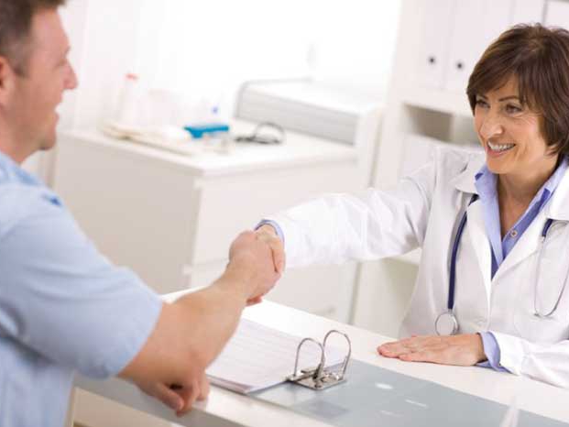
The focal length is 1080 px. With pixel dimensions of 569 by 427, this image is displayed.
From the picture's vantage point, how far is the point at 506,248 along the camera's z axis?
214 cm

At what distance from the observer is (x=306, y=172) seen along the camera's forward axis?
3475 mm

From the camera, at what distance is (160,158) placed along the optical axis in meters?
3.06

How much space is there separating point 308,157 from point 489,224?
4.37 ft

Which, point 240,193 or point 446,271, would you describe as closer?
point 446,271

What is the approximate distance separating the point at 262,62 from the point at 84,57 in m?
0.95

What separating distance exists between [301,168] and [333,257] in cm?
126

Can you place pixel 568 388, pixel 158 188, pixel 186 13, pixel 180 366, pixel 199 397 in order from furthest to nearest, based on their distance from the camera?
pixel 186 13
pixel 158 188
pixel 568 388
pixel 199 397
pixel 180 366

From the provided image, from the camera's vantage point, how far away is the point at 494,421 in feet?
5.16

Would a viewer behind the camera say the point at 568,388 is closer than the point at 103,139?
Yes

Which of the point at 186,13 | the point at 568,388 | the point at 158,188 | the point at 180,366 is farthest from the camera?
the point at 186,13

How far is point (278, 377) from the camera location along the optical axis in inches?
62.9

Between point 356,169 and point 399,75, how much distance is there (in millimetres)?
386

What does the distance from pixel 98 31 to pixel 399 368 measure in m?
1.92

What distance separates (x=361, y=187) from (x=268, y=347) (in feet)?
6.46

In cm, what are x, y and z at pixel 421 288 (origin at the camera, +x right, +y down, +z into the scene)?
(28, 15, 220)

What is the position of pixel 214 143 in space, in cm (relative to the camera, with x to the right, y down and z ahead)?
(-21, -22, 334)

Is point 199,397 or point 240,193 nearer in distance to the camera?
point 199,397

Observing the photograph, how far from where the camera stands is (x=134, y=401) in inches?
60.8

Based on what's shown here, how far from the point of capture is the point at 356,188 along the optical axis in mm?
3662

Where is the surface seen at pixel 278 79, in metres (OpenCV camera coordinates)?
(-0.02, -0.51, 4.14)

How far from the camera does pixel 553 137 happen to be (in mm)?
2111

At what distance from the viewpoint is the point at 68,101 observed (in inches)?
129
